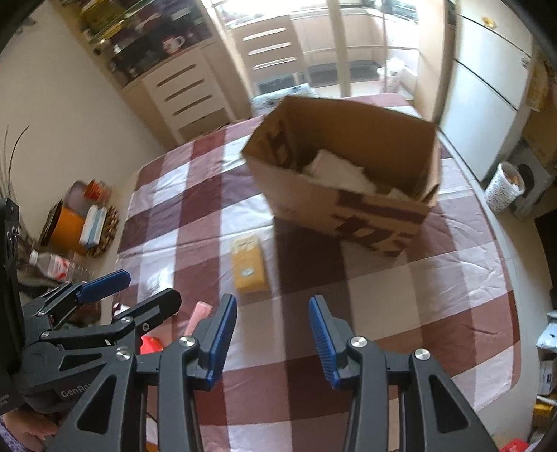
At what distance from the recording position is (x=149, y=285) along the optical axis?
14.73 inches

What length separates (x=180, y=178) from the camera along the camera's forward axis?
52.8 cm

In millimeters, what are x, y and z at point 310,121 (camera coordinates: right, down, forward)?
(53, -171, 328)

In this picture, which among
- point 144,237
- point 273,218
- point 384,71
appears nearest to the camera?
point 273,218

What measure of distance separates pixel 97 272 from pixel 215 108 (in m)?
1.006

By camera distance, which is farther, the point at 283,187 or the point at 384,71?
the point at 384,71

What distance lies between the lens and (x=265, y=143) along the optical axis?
0.295 m

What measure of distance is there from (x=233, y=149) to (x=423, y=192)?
0.441 meters

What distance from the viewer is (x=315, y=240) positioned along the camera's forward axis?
362 millimetres

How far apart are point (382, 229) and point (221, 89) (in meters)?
1.195

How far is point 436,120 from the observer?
4.266 feet

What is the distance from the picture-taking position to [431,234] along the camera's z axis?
315 mm

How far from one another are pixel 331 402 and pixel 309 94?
4.313 feet

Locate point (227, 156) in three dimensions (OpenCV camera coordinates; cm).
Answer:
(-12.5, -17.2, 51.6)

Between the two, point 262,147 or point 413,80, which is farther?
point 413,80

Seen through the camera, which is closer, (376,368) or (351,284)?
(376,368)

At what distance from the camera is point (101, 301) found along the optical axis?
0.420 metres

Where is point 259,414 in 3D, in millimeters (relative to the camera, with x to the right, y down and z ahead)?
(-28, 291, 247)

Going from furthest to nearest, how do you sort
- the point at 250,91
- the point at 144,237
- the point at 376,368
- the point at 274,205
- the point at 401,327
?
the point at 250,91 > the point at 144,237 > the point at 274,205 > the point at 401,327 > the point at 376,368

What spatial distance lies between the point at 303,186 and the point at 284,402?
0.307 m

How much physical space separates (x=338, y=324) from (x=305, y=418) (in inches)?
10.99

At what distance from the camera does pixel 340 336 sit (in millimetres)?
81

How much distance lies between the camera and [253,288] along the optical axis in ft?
1.043
